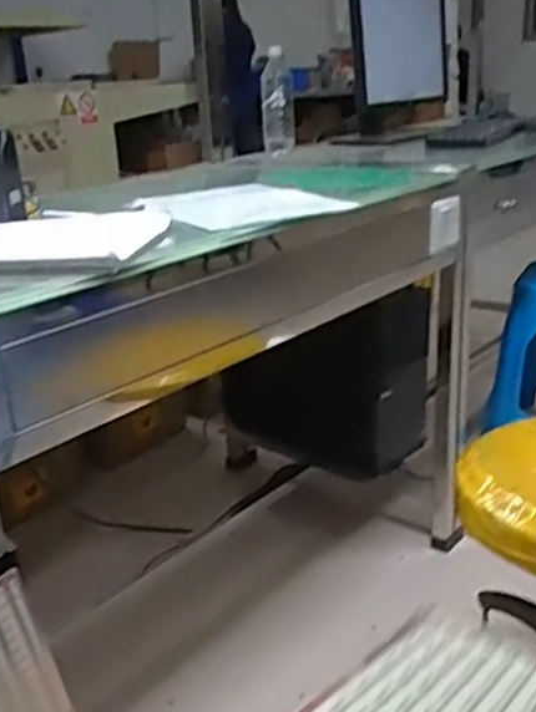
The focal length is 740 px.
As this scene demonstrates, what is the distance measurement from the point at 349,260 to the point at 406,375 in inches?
20.17

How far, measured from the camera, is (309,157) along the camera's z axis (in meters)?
1.779

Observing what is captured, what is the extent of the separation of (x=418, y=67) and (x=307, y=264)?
3.296ft

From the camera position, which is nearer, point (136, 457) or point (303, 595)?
point (303, 595)

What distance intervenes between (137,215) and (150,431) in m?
0.981

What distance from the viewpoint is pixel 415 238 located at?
1192 millimetres

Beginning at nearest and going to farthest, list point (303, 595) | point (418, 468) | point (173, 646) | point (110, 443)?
point (173, 646)
point (303, 595)
point (418, 468)
point (110, 443)

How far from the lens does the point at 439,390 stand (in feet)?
4.871

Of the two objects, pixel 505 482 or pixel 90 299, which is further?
pixel 505 482

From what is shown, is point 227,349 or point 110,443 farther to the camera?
point 110,443

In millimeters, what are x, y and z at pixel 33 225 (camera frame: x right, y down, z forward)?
(-307, -170, 958)

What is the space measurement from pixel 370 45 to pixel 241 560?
1.152 m

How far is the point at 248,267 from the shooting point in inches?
35.88

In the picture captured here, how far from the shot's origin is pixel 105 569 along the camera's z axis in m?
1.538

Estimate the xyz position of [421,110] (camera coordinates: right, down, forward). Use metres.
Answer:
(0.383, -0.614, 1.880)

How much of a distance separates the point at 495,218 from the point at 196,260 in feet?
2.605

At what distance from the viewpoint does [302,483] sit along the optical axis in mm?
1550

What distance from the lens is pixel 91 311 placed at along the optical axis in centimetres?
73.8

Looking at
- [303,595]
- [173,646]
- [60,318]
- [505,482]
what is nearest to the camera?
[60,318]

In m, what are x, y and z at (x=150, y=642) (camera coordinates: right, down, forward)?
(-0.203, 0.494, 1.263)

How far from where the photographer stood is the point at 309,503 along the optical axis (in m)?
1.537

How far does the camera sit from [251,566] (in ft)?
4.629

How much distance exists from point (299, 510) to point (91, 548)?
1.505ft
